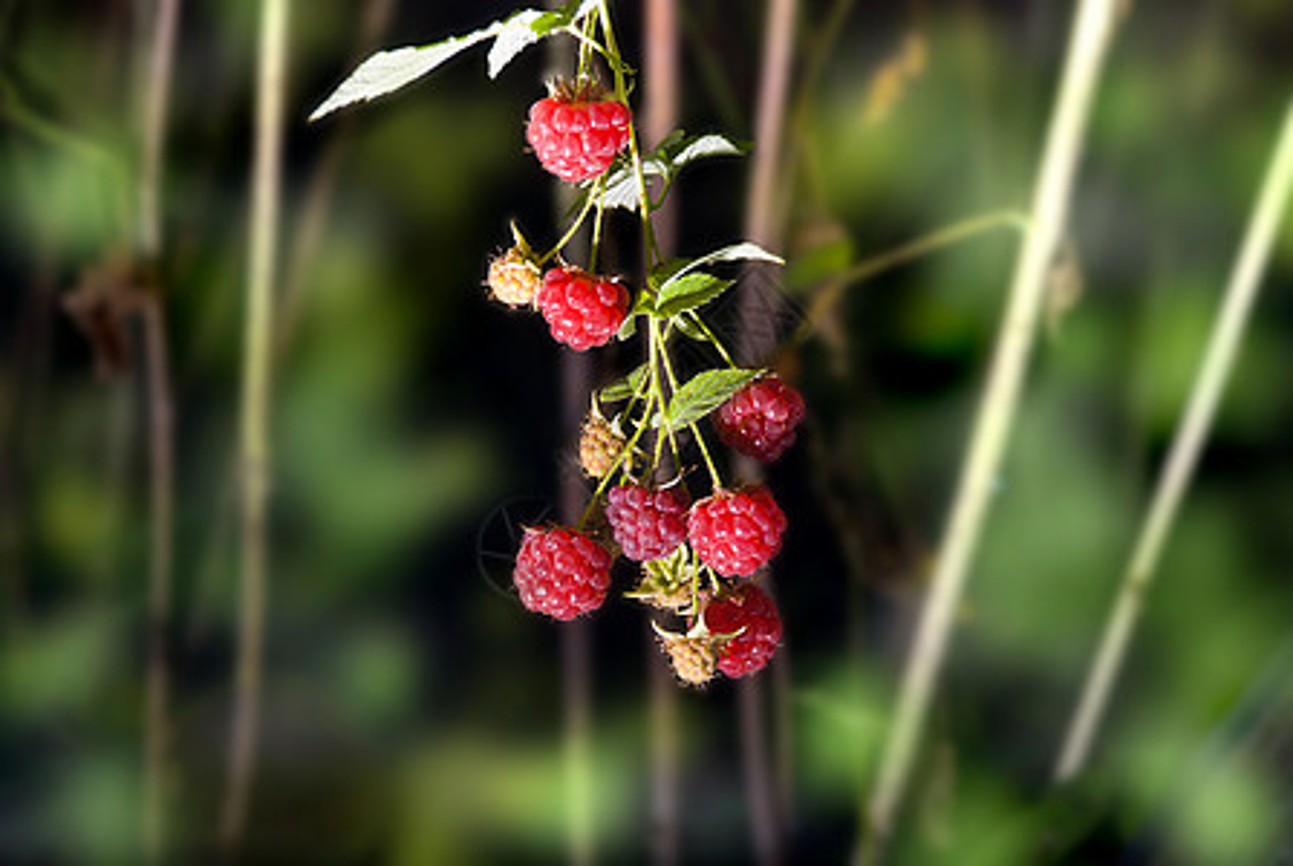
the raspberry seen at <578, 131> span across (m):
0.017
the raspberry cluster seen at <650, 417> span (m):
0.113
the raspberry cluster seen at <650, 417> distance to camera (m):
0.361
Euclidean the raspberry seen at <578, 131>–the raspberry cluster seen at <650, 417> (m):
0.052
